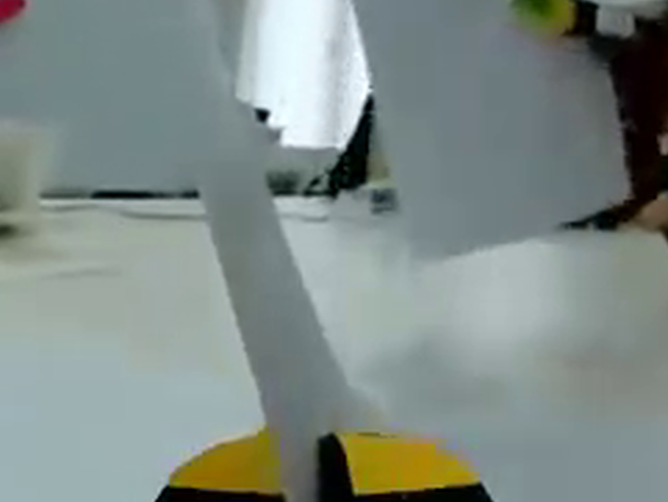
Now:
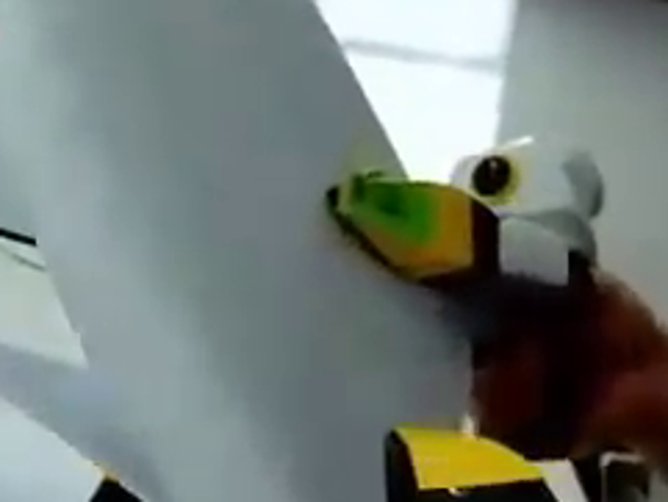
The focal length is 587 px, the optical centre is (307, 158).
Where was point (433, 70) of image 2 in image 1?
out of view
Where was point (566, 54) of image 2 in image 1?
out of view
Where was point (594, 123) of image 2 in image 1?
out of view
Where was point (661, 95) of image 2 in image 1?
out of view
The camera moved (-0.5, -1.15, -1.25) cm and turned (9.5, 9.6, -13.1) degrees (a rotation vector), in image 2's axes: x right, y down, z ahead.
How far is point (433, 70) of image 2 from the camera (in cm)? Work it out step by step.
In image 1: out of view, so can't triangulate
Estimated depth ≈ 274.4 cm
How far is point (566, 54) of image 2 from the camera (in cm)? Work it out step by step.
In image 1: out of view, so can't triangulate
Estimated depth ≈ 255.4 cm
